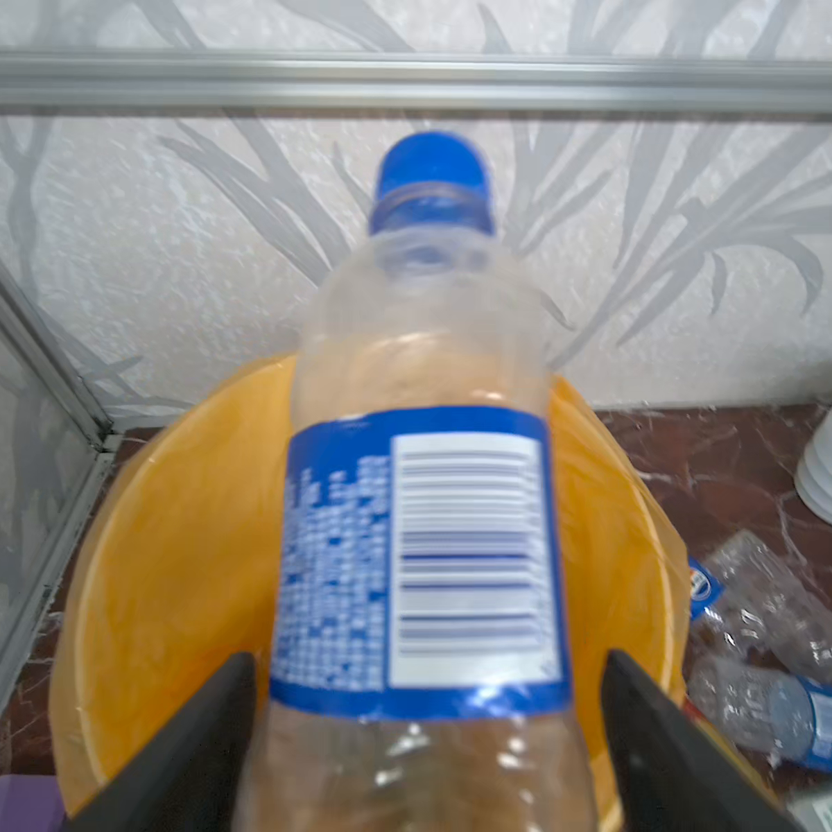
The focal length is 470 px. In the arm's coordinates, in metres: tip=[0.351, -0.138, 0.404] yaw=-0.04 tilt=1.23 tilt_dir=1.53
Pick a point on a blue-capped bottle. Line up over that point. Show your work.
Blue-capped bottle: at (417, 729)
Where the gripper would land: (422, 683)
Offset right in the picture ≈ -0.001 m
Offset up in the picture ≈ -0.014 m
Picture right, in the arm's axes = (cos(yaw), sin(yaw)) = (cos(-0.04), sin(-0.04)) = (0.999, -0.040)
Picture up, in the arm's axes = (-sin(yaw), cos(yaw)) = (0.040, 0.999)
Move = offset right · picture right + offset up · picture up = -0.001 · (0.999, -0.040) + (-0.014) · (0.040, 0.999) = (-0.002, -0.014) m
Target = tip + move = (0.351, -0.138) + (-0.002, -0.014) = (0.349, -0.152) m
Length of the move = √((-0.002)² + (-0.014)²) = 0.014 m
Lined up to begin with (within 0.02 m)? 0.014 < 0.02, so yes
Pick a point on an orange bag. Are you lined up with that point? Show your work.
Orange bag: at (172, 596)
Where the gripper would land: (422, 683)
Offset right in the picture ≈ -0.136 m
Offset up in the picture ≈ 0.085 m
Picture right, in the arm's axes = (cos(yaw), sin(yaw)) = (cos(-0.04), sin(-0.04)) = (0.999, -0.040)
Picture up, in the arm's axes = (-sin(yaw), cos(yaw)) = (0.040, 0.999)
Move = offset right · picture right + offset up · picture up = -0.136 · (0.999, -0.040) + 0.085 · (0.040, 0.999) = (-0.132, 0.090) m
Target = tip + move = (0.351, -0.138) + (-0.132, 0.090) = (0.219, -0.048) m
Length of the move = √((-0.132)² + 0.090²) = 0.160 m
Lined up (within 0.02 m)? 0.160 ≥ 0.02, so no
